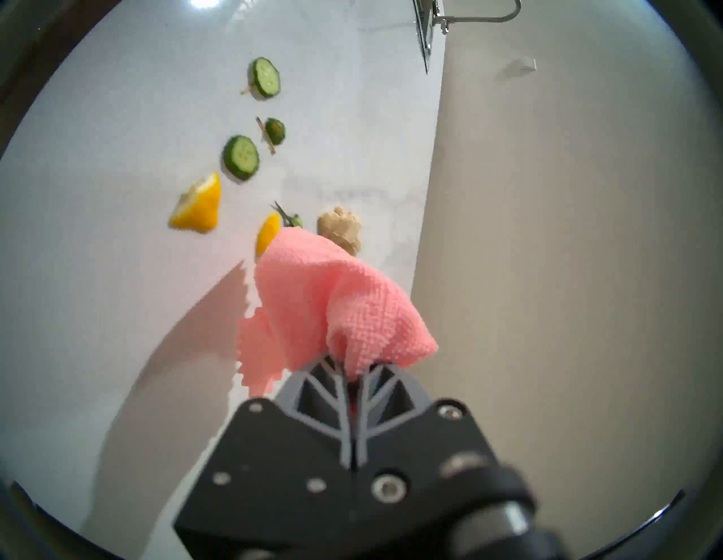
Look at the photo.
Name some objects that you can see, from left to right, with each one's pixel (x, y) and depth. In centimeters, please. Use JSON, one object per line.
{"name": "yellow lemon wedge", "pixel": [196, 209], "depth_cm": 14.6}
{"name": "cucumber slice", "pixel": [241, 157], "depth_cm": 17.0}
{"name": "cucumber slice", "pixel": [267, 78], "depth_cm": 18.1}
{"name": "yellow lemon wedge", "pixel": [271, 227], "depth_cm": 21.1}
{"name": "cucumber slice", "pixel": [275, 129], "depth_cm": 19.8}
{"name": "beige crumpled food scrap", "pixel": [343, 228], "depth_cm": 29.1}
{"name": "small white block", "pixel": [526, 63], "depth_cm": 106.8}

